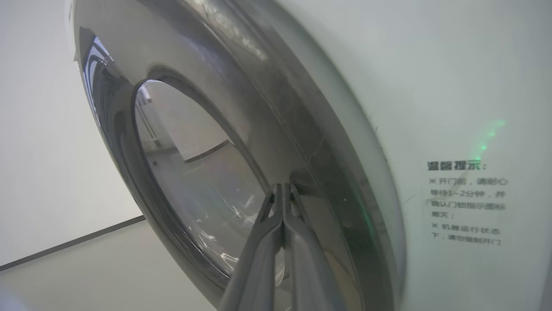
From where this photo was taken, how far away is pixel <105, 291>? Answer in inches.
31.9
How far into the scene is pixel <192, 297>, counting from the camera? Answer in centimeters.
67.1
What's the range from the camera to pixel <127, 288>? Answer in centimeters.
79.6
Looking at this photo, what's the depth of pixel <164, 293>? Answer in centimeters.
72.9
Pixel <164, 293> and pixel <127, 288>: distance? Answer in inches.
7.8
